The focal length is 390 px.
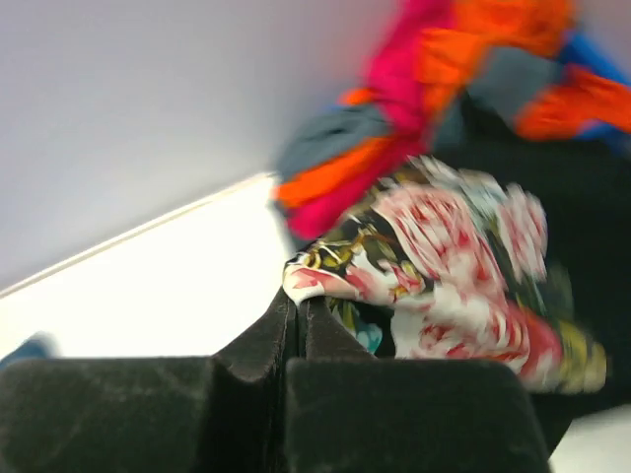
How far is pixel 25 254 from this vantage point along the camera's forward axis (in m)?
0.668

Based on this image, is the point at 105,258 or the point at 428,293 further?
the point at 105,258

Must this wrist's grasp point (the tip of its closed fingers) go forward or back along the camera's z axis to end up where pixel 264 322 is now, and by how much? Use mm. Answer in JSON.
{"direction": "back", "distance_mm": 48}

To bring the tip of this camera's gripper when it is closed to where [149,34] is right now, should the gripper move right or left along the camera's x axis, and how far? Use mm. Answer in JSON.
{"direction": "left", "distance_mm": 177}

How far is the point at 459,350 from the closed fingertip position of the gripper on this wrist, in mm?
72

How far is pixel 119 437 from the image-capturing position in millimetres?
30

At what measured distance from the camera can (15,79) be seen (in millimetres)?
416

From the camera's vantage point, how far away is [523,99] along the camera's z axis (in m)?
0.442

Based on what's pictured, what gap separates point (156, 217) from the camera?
67.7cm

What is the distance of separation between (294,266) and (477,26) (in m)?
0.442

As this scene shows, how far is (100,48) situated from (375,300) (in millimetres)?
440

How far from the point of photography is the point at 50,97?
444 millimetres

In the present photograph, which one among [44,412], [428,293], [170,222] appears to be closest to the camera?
[44,412]

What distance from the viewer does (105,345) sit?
0.614m

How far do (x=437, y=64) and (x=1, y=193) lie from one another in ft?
1.985

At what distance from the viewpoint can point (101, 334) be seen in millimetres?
624

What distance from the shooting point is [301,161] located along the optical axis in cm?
48.3

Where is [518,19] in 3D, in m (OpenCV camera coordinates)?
(0.231, -0.254, 0.442)

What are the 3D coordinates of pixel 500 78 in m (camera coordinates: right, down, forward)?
(0.199, -0.175, 0.419)

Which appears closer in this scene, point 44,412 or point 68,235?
point 44,412

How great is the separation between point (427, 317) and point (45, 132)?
1.745ft

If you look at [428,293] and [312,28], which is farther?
[312,28]

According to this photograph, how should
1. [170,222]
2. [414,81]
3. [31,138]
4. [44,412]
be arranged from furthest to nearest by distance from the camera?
1. [170,222]
2. [31,138]
3. [414,81]
4. [44,412]

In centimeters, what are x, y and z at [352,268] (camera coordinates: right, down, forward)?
(1.2, 1.0, 13.6)

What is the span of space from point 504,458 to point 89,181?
652 millimetres

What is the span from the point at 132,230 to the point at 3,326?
1.003 ft

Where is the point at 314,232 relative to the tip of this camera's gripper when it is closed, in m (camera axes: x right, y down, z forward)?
(0.001, -0.027, 0.301)
